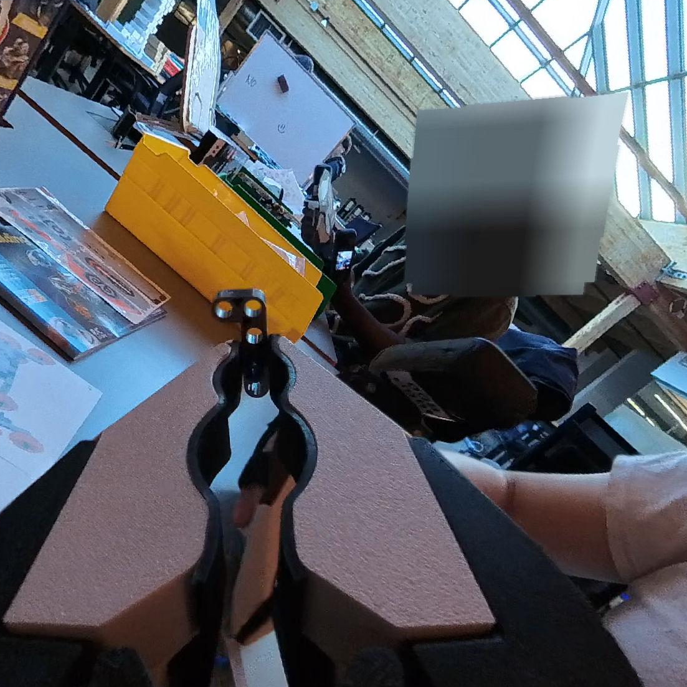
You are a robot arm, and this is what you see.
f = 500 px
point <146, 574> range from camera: 6 centimetres
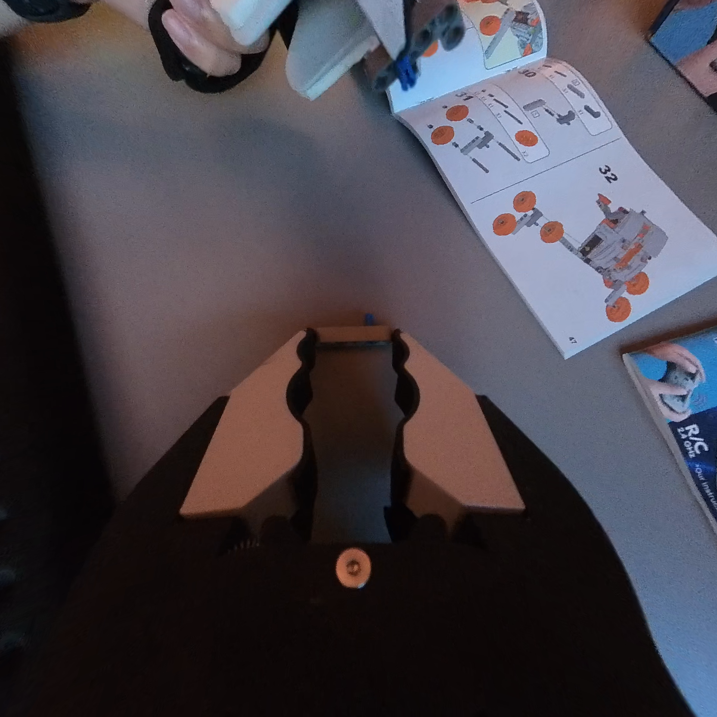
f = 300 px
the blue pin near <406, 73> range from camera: 10 centimetres
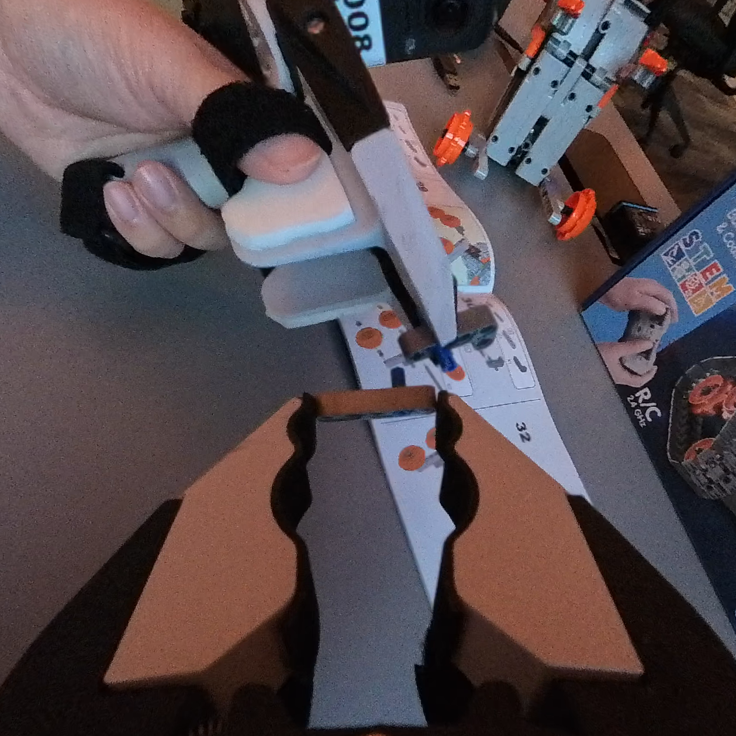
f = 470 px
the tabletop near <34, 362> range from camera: 19 centimetres
